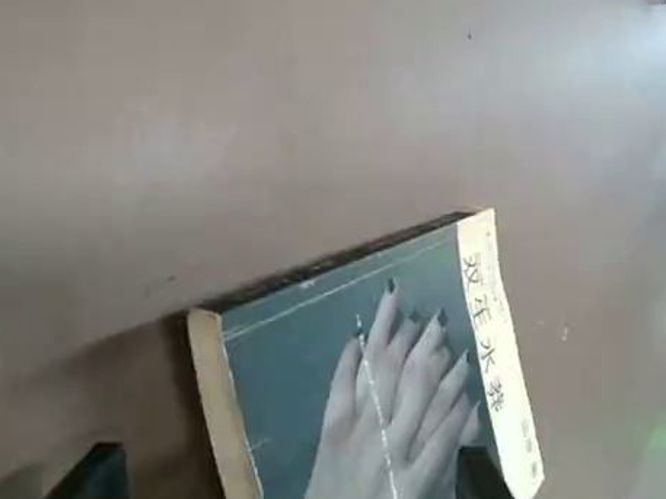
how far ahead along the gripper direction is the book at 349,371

46 mm

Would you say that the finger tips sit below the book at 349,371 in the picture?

yes

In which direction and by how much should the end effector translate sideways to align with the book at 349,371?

right: 16 mm

